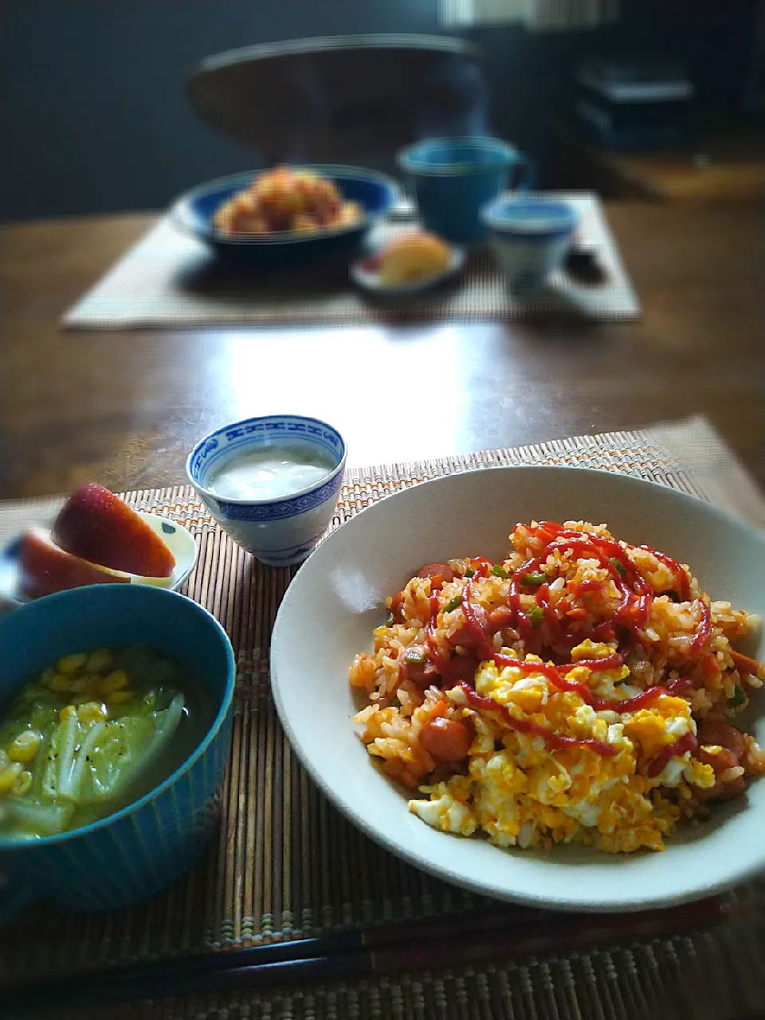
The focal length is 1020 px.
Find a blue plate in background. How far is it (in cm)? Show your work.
Location: (290, 241)
Edge pixels: (178, 226), (396, 202)
Apparent span = √((396 − 178)² + (226 − 202)²) = 219 px
Physical span ≈ 18.8 cm
Depth = focal length × physical span / apparent span = 1020 × 18.8 / 219 = 87.6 cm
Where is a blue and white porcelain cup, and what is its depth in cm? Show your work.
Location: (276, 514)
Edge pixels: (237, 422), (308, 553)
Apparent span = √((308 − 237)² + (553 − 422)²) = 149 px
Physical span ≈ 7.9 cm
Depth = focal length × physical span / apparent span = 1020 × 7.9 / 149 = 54.1 cm
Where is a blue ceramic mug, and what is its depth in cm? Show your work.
Location: (461, 182)
Edge pixels: (415, 197), (527, 159)
Apparent span = √((527 − 415)² + (197 − 159)²) = 118 px
Physical span ≈ 10.3 cm
Depth = focal length × physical span / apparent span = 1020 × 10.3 / 118 = 89.0 cm
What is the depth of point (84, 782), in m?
0.43
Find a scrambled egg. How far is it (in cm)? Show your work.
Location: (571, 773)
Edge pixels: (421, 789), (709, 767)
Apparent span = √((709 − 421)² + (789 − 767)²) = 289 px
Physical span ≈ 12.6 cm
Depth = focal length × physical span / apparent span = 1020 × 12.6 / 289 = 44.5 cm
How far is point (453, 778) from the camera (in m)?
0.45
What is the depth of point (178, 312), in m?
0.80
